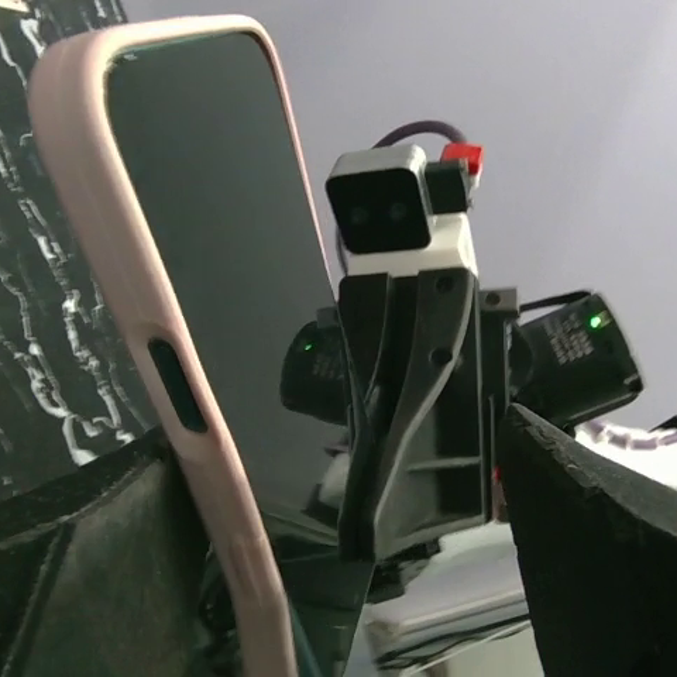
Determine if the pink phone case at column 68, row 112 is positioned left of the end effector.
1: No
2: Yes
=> 2
